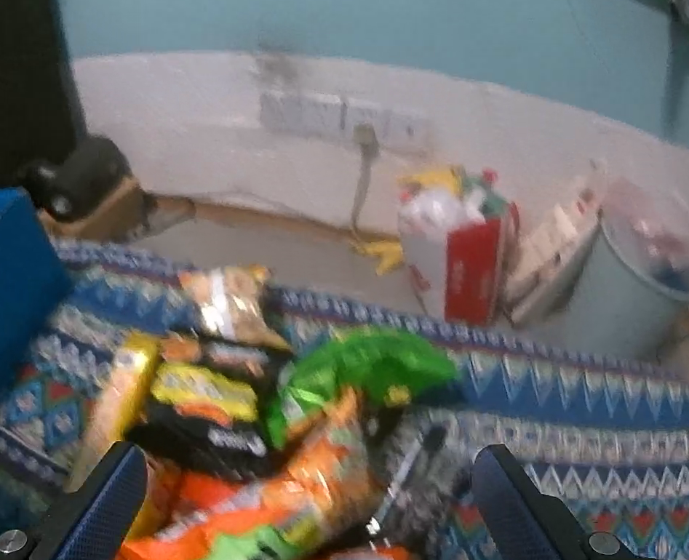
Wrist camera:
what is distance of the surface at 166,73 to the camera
It's 83.8 centimetres away.

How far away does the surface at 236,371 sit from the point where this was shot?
Estimated at 27.3 centimetres.

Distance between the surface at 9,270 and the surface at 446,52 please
Around 72.0 centimetres, point to point.

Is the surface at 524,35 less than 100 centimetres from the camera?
Yes

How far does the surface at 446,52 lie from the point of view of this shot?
I'd estimate 70.0 centimetres.

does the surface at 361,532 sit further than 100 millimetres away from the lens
Yes

